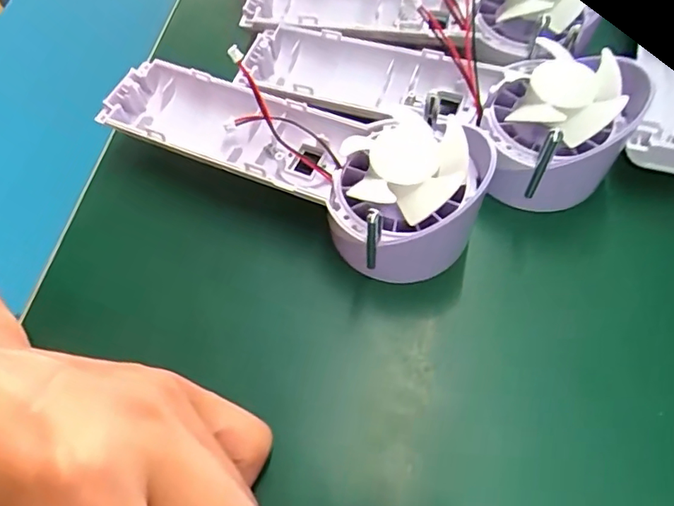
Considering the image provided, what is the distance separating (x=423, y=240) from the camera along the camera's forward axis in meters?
0.196

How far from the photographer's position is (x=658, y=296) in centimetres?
24.8

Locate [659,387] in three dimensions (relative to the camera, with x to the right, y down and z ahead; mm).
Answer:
(150, 62, 248)

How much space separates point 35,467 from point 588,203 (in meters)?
0.231

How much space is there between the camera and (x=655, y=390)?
249 mm

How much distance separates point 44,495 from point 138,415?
28mm

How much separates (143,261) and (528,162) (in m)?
0.192

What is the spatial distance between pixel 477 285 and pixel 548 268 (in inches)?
1.35

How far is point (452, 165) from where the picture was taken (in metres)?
0.195

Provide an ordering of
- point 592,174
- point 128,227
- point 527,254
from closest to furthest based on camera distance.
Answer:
1. point 592,174
2. point 527,254
3. point 128,227

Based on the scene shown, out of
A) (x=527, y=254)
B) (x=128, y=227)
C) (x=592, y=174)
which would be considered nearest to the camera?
(x=592, y=174)

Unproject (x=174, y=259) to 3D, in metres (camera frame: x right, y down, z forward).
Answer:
(-0.083, 0.003, 0.274)

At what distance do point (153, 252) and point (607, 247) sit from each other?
221 mm

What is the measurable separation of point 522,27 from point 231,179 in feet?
0.515

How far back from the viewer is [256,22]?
269mm

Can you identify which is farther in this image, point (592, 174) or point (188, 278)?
point (188, 278)

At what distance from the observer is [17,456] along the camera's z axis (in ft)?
0.397

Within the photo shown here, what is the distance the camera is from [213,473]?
141mm

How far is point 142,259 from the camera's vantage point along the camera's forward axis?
0.277 metres

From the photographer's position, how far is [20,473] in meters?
0.118

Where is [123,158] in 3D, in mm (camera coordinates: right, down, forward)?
(-107, -47, 268)
